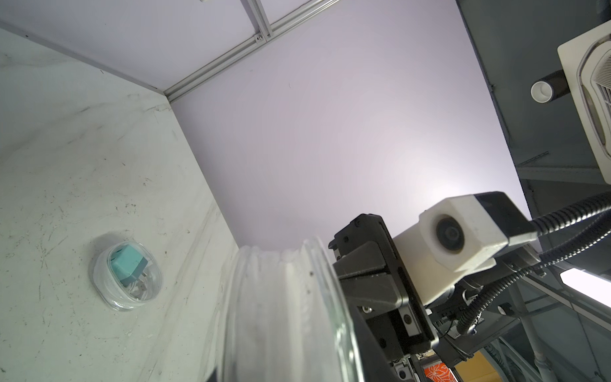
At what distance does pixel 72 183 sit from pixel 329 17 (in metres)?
0.775

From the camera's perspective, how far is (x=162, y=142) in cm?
62.1

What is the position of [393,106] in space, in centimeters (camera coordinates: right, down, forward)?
(29.1, -26.3, 74.2)

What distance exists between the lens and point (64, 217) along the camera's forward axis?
0.332m

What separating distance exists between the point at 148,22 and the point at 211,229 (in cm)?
50.3

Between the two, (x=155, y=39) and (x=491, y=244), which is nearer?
(x=491, y=244)

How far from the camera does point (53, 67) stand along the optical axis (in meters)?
0.412

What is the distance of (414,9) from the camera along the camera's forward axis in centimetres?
69.9

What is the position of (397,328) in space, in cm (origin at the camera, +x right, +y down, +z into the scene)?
(7.1, 9.9, 17.1)

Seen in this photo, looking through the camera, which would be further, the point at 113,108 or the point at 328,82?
the point at 328,82

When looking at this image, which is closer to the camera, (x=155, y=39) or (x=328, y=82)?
(x=155, y=39)

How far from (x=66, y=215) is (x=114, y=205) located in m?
0.079

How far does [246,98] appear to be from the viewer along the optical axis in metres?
0.775

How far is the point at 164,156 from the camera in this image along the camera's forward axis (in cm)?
60.4

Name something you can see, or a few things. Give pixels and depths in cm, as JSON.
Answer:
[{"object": "teal adapter", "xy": [126, 264], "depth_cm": 35.5}]

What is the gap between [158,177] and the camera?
0.549 m

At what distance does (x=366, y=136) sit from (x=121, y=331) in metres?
0.748

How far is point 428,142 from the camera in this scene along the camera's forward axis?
0.748m
